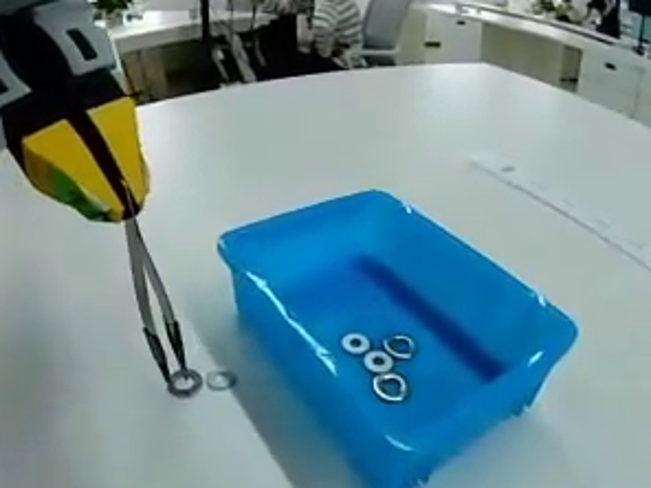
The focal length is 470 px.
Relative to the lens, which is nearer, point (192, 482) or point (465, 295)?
point (192, 482)

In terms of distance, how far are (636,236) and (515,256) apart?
6.63 inches

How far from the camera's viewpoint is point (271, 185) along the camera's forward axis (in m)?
0.439

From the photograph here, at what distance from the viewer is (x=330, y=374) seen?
0.185 meters

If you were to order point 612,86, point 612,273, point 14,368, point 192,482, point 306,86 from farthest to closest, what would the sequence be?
point 612,86 → point 306,86 → point 612,273 → point 14,368 → point 192,482

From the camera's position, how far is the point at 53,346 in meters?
0.250

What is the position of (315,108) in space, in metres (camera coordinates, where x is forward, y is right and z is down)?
(0.663, -0.012, -0.199)

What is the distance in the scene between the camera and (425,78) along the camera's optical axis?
88.4cm

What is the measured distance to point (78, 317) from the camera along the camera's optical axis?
27.4 cm

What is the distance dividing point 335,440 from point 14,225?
372 mm

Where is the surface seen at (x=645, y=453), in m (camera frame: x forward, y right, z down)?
(0.193, 0.183, 0.107)

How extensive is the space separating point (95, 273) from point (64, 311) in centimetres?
4.4

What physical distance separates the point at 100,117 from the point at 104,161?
0.020 m

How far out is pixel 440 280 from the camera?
27.9 cm

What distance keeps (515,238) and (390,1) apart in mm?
2335

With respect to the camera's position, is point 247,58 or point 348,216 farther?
point 247,58

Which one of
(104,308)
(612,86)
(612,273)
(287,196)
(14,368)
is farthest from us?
(612,86)

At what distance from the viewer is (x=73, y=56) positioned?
174 mm

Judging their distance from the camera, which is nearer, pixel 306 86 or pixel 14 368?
pixel 14 368

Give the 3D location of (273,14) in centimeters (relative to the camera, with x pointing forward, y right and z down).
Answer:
(216.1, -23.2, -118.1)

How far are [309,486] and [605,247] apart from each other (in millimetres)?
340

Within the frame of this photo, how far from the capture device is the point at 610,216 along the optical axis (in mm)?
421

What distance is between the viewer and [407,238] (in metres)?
0.297
